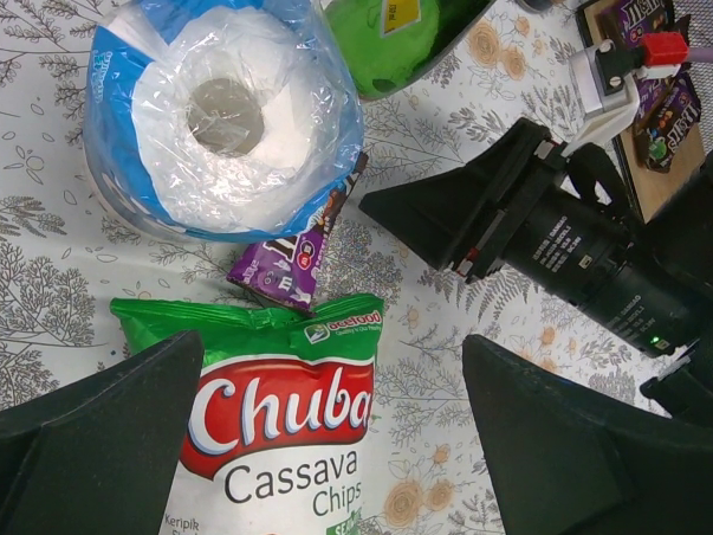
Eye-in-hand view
- the stray packet located at column 266, row 490 distance (gripper tips) (mm): 131
